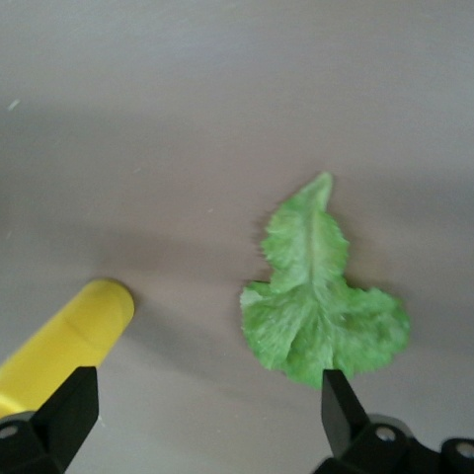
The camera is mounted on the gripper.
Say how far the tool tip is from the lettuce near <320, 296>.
The fingertips are 13.2 centimeters from the lettuce near <320, 296>.
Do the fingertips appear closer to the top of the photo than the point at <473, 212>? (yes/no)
No.
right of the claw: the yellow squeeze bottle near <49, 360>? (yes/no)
No
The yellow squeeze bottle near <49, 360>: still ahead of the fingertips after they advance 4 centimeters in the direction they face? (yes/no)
Yes
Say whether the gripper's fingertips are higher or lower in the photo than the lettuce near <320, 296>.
In the photo, the gripper's fingertips appear lower than the lettuce near <320, 296>.
